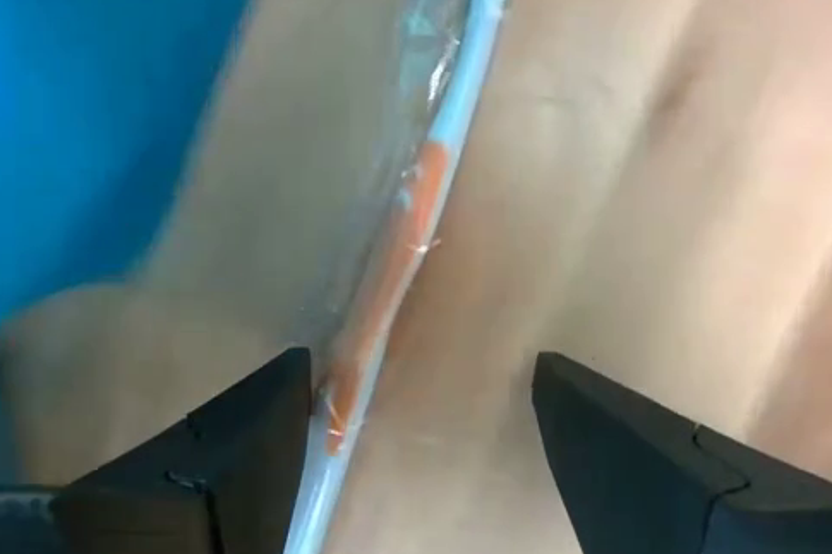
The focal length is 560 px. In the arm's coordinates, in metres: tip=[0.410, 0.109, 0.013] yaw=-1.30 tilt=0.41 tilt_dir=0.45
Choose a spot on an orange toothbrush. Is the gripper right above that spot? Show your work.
Orange toothbrush: at (381, 311)
Spot straight below the gripper: (427, 386)
Error right in the picture: about -0.009 m
Error up in the picture: about 0.014 m
Picture right, in the arm's axes = (cos(yaw), sin(yaw)) = (cos(-1.30), sin(-1.30)) = (0.267, -0.964)
Picture up, in the arm's axes = (-sin(yaw), cos(yaw)) = (0.964, 0.267)
Move = error right * picture right + error up * picture up = -0.009 * (0.267, -0.964) + 0.014 * (0.964, 0.267) = (0.011, 0.012) m
New position = tip + move = (0.410, 0.109) + (0.011, 0.012) = (0.421, 0.121) m
Length of the move = sqrt(0.011^2 + 0.012^2) = 0.016 m
Lined up (within 0.02 m)? 0.016 < 0.02, so yes
